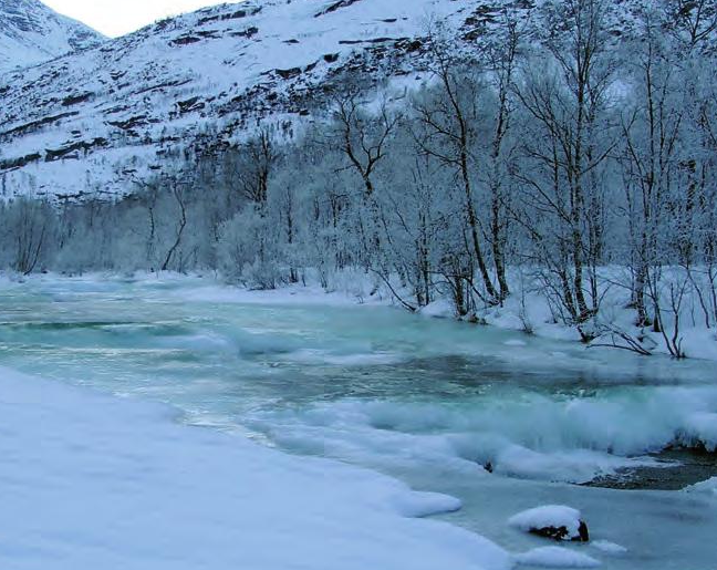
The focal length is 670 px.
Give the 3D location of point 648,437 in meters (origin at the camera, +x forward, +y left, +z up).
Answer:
(10.23, -4.18, -2.21)

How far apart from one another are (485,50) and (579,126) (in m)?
6.29

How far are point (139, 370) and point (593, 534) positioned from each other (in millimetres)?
9571

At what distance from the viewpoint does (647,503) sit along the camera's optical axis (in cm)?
731

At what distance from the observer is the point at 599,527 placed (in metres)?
6.43

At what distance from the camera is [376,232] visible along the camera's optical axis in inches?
1174

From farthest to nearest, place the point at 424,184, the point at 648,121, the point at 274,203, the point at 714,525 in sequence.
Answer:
the point at 274,203 > the point at 424,184 > the point at 648,121 > the point at 714,525

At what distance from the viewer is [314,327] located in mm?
22635

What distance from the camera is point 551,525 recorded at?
6.03 metres

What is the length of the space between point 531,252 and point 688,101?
5904 millimetres

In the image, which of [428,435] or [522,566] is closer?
[522,566]

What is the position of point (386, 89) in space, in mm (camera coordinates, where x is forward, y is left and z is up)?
(36045, -1457, 10479)

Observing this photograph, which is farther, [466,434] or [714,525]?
[466,434]

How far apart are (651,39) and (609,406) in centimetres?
1200

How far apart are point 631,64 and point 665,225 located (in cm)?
489

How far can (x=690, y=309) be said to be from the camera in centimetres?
1889

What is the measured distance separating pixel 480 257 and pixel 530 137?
4211 millimetres

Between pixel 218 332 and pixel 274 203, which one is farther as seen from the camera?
pixel 274 203

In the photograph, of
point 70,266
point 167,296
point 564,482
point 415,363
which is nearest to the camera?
point 564,482

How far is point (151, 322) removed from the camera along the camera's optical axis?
2336cm

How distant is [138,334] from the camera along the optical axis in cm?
1965

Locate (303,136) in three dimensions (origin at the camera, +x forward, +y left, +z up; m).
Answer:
(60.30, 5.01, 13.39)

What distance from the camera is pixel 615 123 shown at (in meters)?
19.5
